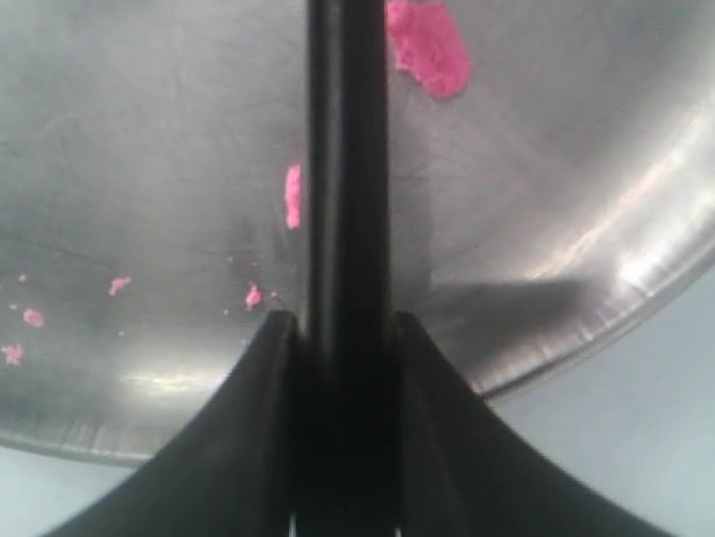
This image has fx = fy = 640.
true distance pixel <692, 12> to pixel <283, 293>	100 millimeters
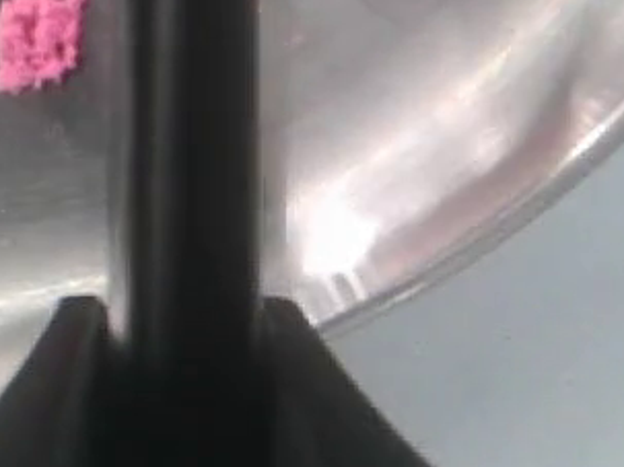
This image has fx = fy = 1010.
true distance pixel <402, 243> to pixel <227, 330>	58 millimeters
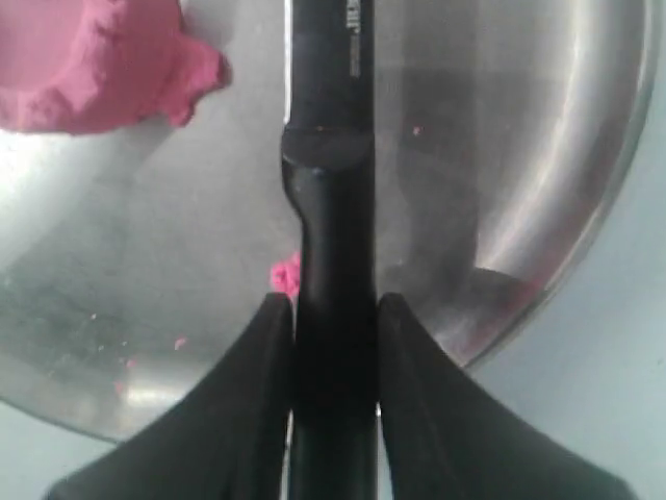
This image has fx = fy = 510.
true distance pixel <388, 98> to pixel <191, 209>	73 millimeters
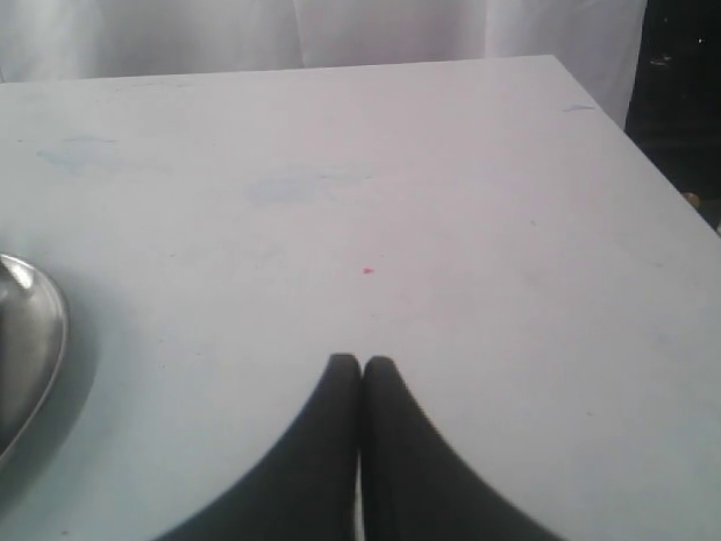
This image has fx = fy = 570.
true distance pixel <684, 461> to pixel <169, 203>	391 millimeters
